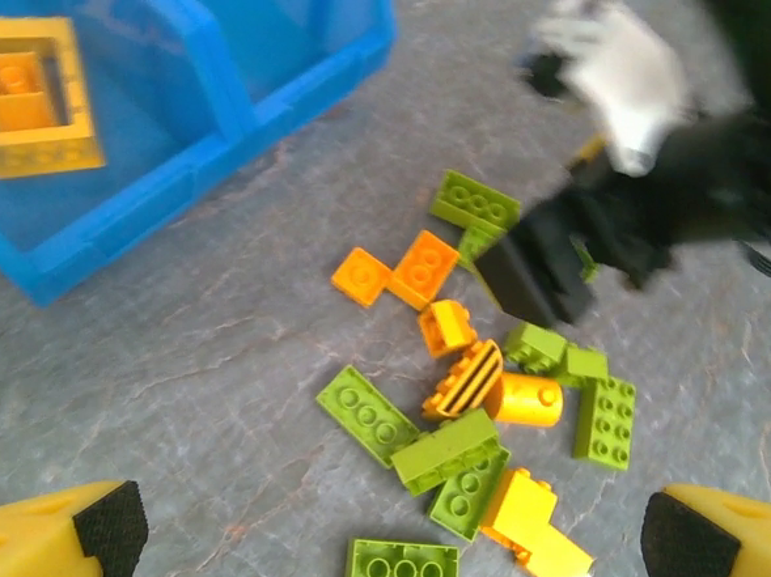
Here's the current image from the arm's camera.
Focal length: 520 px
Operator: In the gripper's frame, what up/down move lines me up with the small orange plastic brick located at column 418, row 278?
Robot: Down: 6.2cm
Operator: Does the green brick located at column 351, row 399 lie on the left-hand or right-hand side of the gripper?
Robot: Left
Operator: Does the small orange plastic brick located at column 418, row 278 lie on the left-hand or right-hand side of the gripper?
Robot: Right
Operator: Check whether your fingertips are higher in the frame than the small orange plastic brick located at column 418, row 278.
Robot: No
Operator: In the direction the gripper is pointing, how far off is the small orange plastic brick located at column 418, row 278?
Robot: 26.9cm
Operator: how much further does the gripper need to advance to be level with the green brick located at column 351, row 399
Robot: 20.6cm
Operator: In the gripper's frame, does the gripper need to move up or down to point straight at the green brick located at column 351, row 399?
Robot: Down
